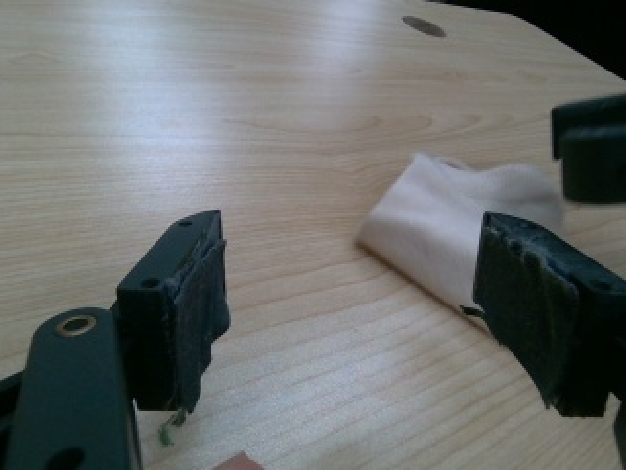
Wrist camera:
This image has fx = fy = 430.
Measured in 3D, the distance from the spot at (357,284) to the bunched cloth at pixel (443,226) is 4.2 cm.
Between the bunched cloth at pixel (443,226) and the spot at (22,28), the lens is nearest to the bunched cloth at pixel (443,226).
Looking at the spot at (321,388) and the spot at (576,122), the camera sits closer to the spot at (321,388).
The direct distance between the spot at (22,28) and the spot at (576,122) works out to 26.8 cm.
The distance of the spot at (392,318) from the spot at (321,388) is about 4.0 cm.
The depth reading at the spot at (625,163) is 12.8 cm.
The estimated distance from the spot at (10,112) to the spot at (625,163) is 22.5 cm.
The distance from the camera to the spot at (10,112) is 17.2 cm.
